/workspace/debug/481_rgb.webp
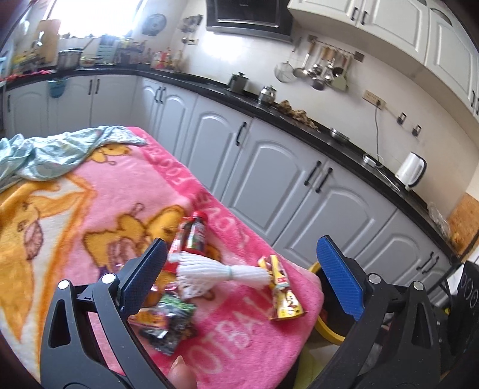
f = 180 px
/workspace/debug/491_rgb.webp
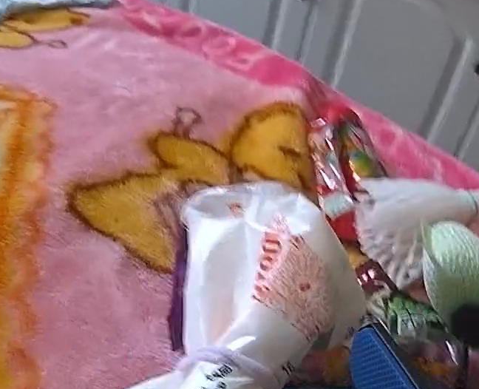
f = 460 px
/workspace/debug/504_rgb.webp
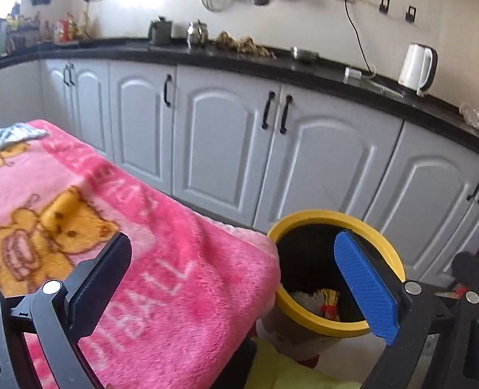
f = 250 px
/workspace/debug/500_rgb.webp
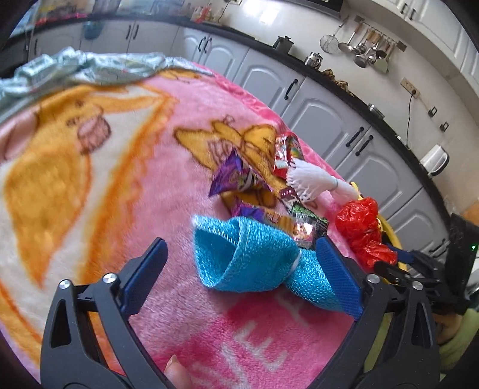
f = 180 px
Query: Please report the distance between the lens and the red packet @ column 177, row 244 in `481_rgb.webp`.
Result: Roughly 0.269 m
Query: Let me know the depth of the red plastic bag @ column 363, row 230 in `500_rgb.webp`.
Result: Roughly 0.202 m
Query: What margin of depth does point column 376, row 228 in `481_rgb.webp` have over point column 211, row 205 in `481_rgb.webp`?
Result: Roughly 0.240 m
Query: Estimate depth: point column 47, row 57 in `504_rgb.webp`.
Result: Roughly 1.051 m
